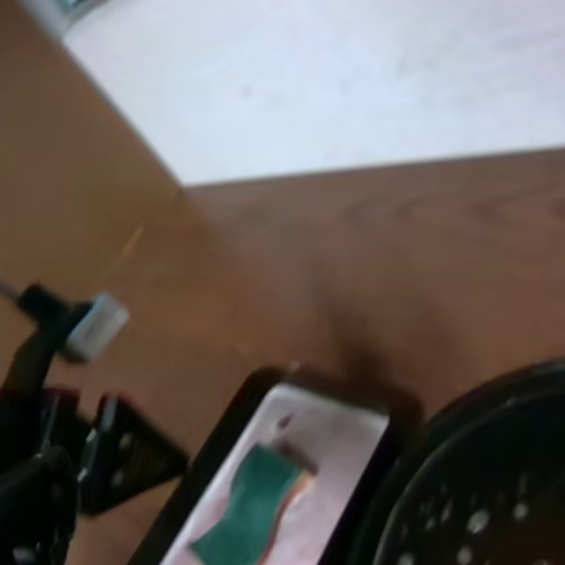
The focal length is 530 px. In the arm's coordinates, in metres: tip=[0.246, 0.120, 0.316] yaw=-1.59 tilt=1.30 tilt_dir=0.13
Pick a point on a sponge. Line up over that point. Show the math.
Sponge: at (269, 481)
Where the gripper would land: below the picture
Offset right in the picture ≈ -0.215 m
Offset up in the picture ≈ 0.187 m
Picture right, in the arm's axes = (cos(yaw), sin(yaw)) = (cos(-1.59), sin(-1.59)) = (-0.019, -1.000)
Picture up, in the arm's axes = (-sin(yaw), cos(yaw)) = (1.000, -0.019)
Move = offset right × picture right + offset up × picture up = -0.215 × (-0.019, -1.000) + 0.187 × (1.000, -0.019) = (0.191, 0.211) m
New position = tip + move = (0.246, 0.120) + (0.191, 0.211) = (0.437, 0.331) m
Length of the move = √(0.191² + 0.211²) = 0.285 m
Lined up already (within 0.02 m)? 0.285 ≥ 0.02, so no
